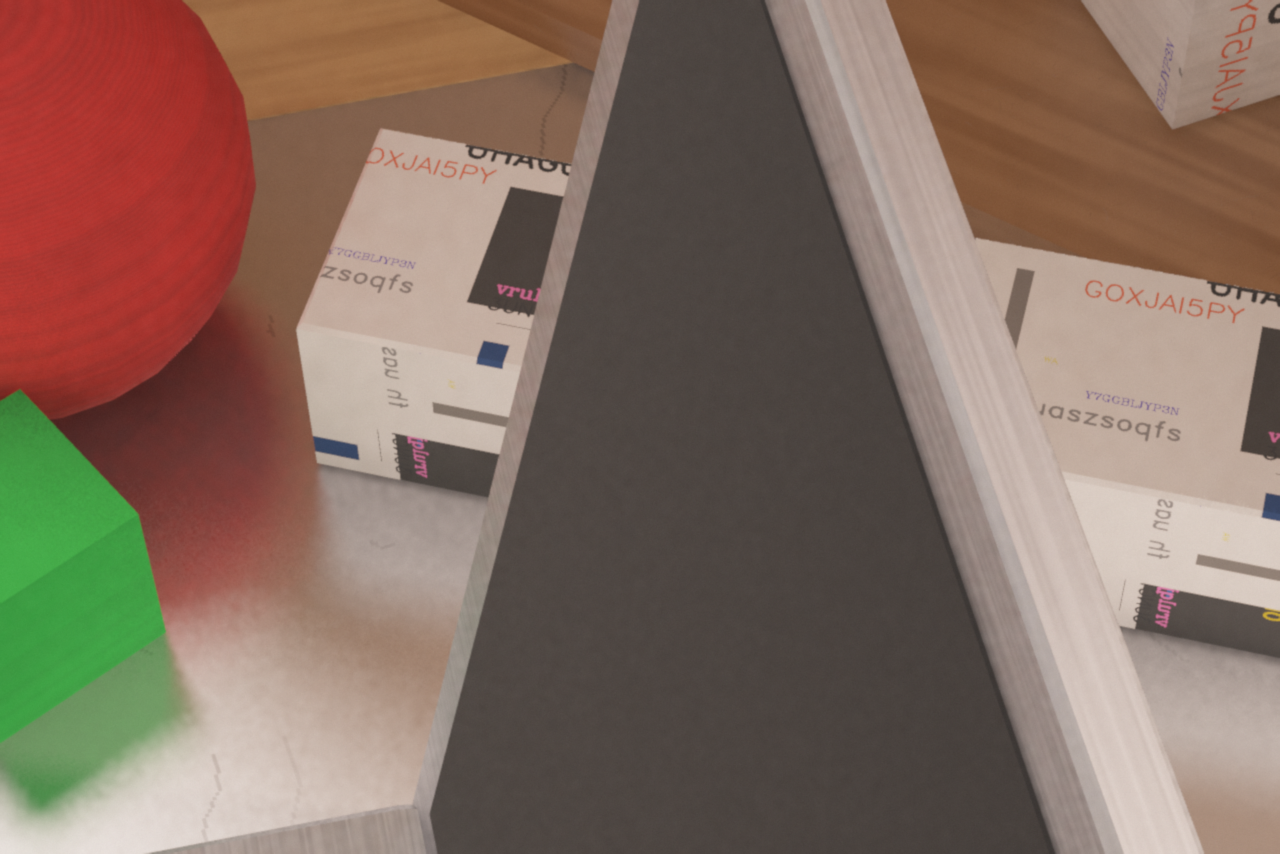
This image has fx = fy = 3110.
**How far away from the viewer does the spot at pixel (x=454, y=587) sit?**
516 mm

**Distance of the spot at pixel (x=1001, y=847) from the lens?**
254 mm

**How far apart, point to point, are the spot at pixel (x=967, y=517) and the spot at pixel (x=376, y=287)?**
260 mm

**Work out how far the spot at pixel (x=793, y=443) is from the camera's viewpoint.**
299 mm

